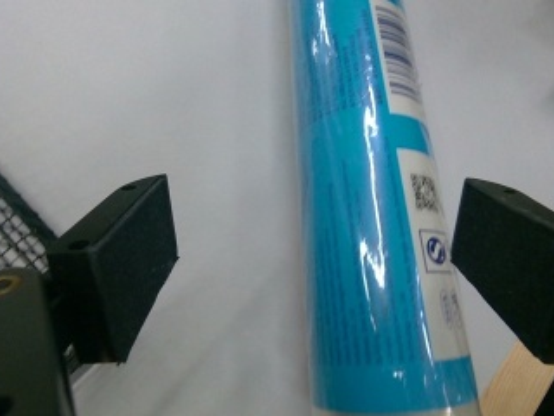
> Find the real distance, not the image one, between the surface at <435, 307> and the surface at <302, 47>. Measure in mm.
125
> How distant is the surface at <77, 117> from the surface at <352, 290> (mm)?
177
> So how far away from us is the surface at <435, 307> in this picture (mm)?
124
